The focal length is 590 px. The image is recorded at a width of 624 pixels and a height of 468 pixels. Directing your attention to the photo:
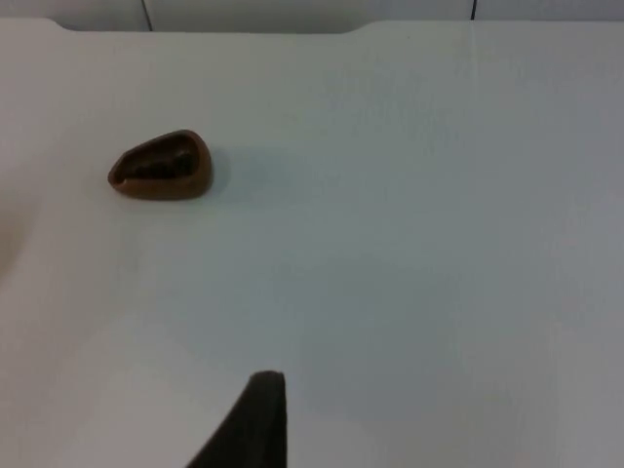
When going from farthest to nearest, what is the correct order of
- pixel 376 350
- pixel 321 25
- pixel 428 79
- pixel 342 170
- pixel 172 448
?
1. pixel 321 25
2. pixel 428 79
3. pixel 342 170
4. pixel 376 350
5. pixel 172 448

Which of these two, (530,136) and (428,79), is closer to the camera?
(530,136)

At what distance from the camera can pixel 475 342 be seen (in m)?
0.44

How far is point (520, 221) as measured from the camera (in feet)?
1.67

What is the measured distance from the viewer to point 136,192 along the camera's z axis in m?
0.54

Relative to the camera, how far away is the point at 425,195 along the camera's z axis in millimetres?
535

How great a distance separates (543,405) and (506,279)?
0.10 metres

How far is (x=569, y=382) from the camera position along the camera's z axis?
16.47 inches

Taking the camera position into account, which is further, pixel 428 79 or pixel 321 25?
pixel 321 25

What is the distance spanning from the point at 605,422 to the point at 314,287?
22.7cm

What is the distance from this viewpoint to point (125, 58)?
697mm

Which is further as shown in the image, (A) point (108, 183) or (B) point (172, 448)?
(A) point (108, 183)

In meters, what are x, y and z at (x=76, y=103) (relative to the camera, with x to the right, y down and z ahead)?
(-0.254, -0.160, 0.650)

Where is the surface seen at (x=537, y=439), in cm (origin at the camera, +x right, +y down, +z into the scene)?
(15.0, 12.4, 39.6)

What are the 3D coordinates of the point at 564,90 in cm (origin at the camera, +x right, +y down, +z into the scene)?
(25.8, -16.4, 61.2)

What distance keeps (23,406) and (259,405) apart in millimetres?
399

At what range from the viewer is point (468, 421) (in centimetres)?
40.6

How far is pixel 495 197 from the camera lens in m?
0.53

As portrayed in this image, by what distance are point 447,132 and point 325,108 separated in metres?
0.13

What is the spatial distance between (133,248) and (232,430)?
0.45 m

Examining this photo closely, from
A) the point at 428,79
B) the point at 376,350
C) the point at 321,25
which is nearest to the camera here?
the point at 376,350

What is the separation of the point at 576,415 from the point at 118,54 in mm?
608

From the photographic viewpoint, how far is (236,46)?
69.8cm
